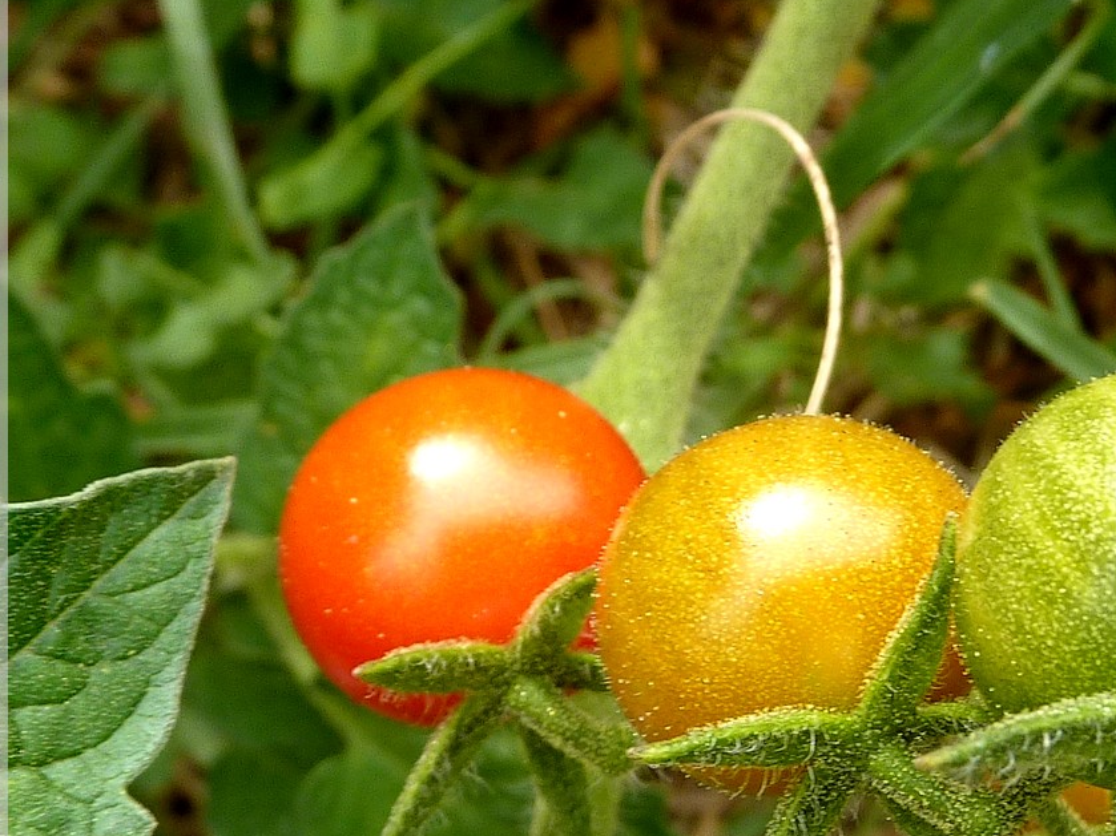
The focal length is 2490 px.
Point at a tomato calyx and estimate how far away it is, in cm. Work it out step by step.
Location: (865, 746)
Opposite edges: (636, 759), (983, 717)
Apparent span = √((983 - 636)² + (759 - 717)²) = 350 px
Real span ≈ 2.0 cm
Depth = focal length · real span / apparent span = 2490 · 2.0 / 350 = 14.2 cm
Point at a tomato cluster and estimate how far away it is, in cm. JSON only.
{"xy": [875, 507], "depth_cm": 15.4}
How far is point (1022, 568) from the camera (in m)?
0.143
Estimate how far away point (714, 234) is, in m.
0.216
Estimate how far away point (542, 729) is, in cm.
16.1
